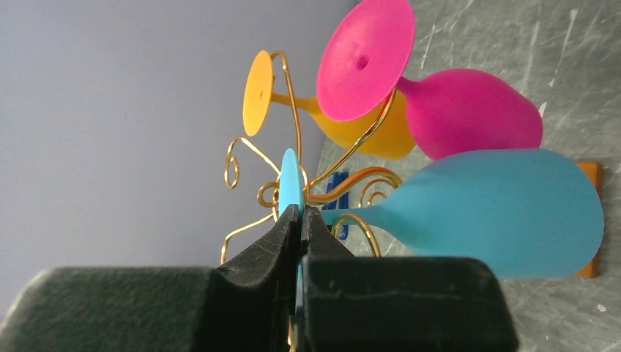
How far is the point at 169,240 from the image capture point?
0.737 meters

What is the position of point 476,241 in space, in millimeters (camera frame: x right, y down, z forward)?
(80, 33, 157)

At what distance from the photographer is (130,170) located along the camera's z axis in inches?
26.21

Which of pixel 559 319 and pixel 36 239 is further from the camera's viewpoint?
pixel 36 239

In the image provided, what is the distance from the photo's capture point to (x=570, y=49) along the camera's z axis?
14.80 inches

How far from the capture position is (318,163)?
0.855 meters

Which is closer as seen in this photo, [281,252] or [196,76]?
[281,252]

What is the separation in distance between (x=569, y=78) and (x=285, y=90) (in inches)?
22.02

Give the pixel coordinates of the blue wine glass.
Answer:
(498, 213)

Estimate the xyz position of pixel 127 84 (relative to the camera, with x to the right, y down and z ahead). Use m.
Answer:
(-0.375, -0.178, 0.625)

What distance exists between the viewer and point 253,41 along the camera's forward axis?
28.17 inches

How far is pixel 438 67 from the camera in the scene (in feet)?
1.779

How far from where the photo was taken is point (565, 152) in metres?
0.367

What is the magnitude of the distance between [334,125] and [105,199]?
0.581 meters

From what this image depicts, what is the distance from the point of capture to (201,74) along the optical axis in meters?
0.683

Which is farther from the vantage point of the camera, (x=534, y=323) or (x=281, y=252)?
(x=534, y=323)

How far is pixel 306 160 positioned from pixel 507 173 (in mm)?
686

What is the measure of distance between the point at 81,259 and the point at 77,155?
22.5 centimetres
